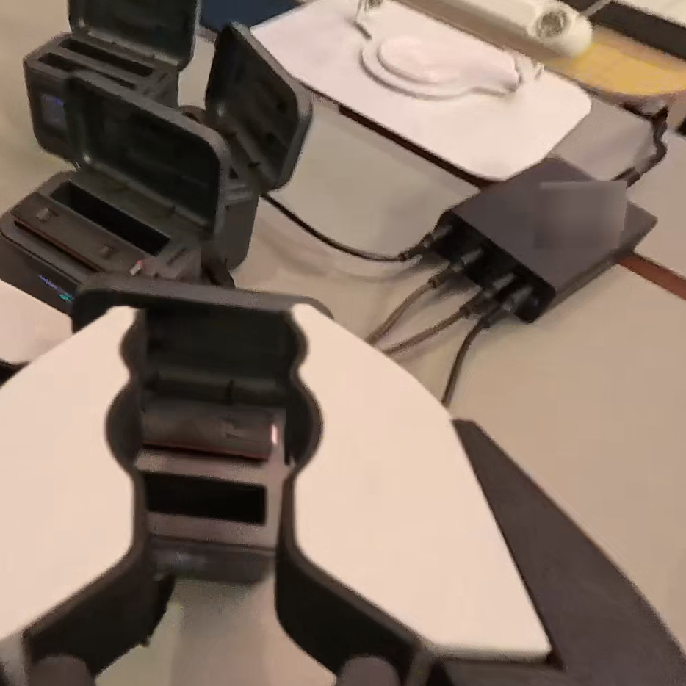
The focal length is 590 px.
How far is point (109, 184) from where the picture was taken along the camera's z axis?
0.237 meters

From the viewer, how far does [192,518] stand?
16.3cm

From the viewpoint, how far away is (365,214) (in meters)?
0.349

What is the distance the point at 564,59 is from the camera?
0.310 meters

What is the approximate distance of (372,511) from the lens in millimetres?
80

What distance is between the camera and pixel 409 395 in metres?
0.103
